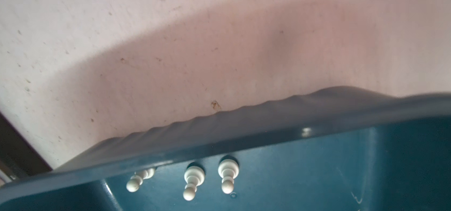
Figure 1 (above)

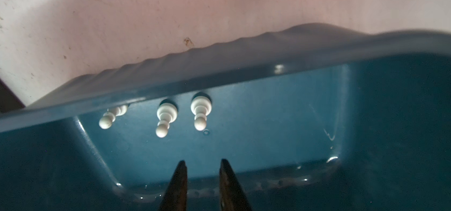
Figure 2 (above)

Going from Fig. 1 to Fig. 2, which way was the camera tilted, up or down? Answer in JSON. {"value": "down"}
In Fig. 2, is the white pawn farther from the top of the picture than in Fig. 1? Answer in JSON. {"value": "no"}
